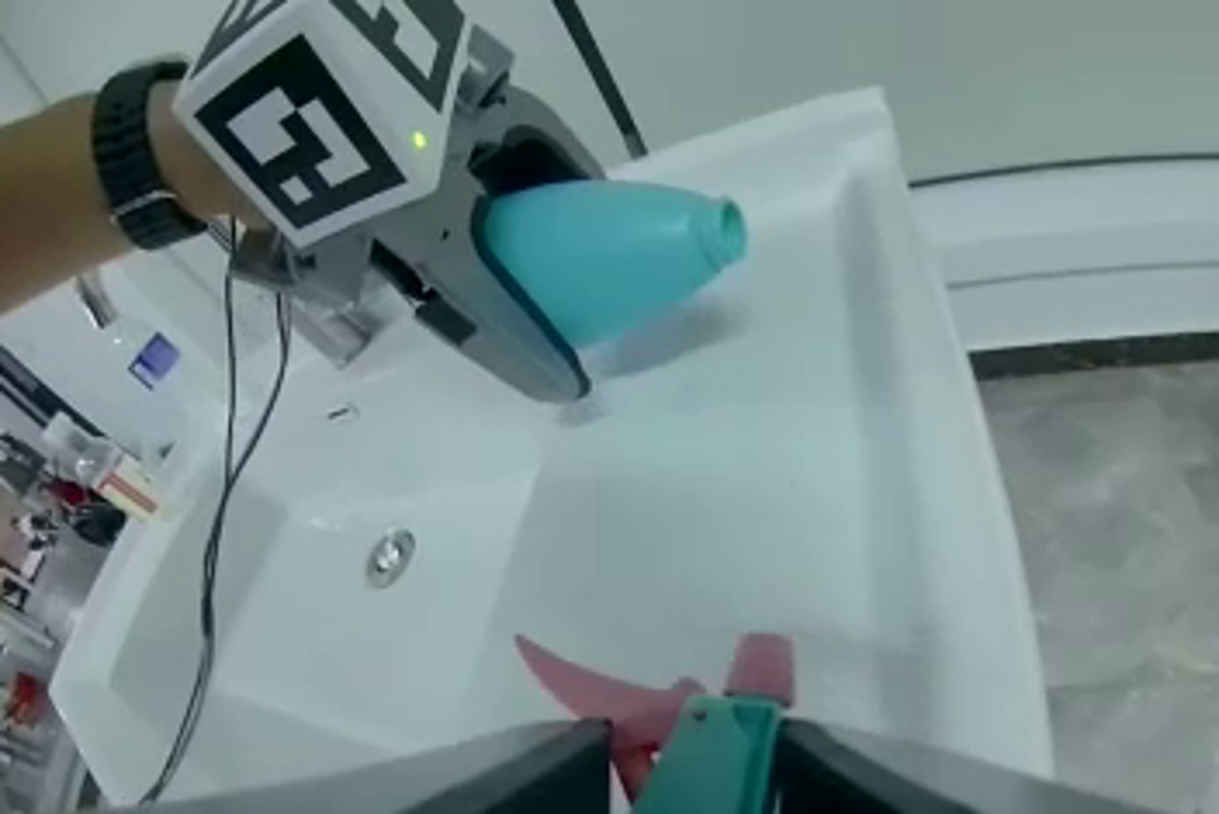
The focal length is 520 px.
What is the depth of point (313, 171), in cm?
12.0
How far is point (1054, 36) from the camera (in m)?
0.660
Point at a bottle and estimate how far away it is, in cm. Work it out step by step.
Pixel: (604, 254)
Endpoints: (616, 185), (616, 334)
Span in the image = 334 - 185 = 149 px
Actual span ≈ 5.9 cm
Distance from the camera = focal length * actual span / span in the image = 520 * 5.9 / 149 = 20.6 cm
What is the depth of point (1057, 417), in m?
1.000
